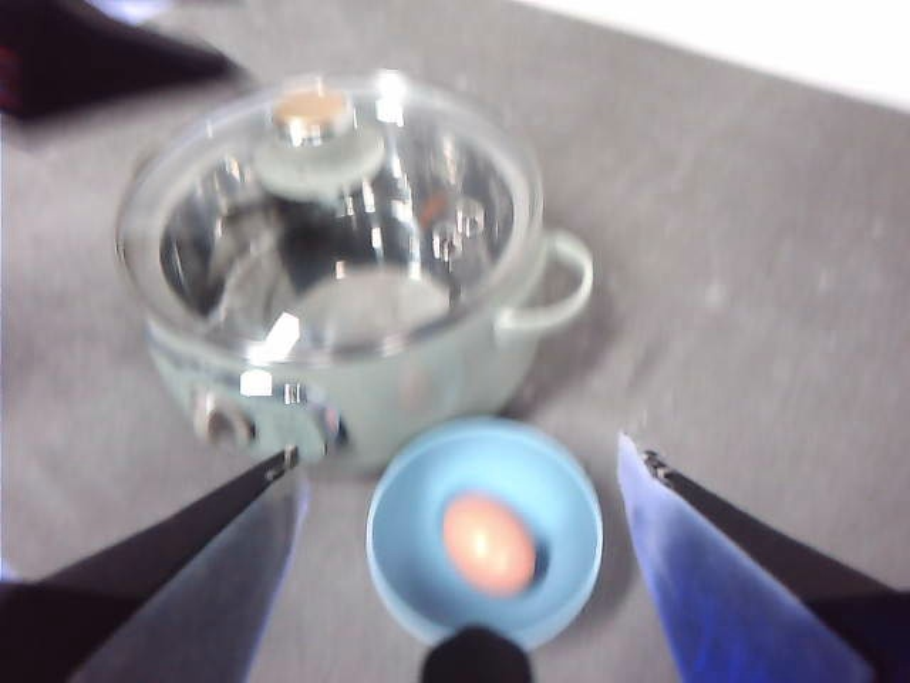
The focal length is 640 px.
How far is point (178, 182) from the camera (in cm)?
38.9
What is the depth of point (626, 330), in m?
0.483
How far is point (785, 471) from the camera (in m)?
0.409
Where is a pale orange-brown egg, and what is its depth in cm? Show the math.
Location: (486, 541)
Edge pixels: (453, 501), (524, 586)
Size in pixels = √((524 − 453)² + (586 − 501)²) = 111 px
Real size ≈ 5.9 cm
Distance from the camera = focal length × real size / size in pixels = 640 × 5.9 / 111 = 34.0 cm
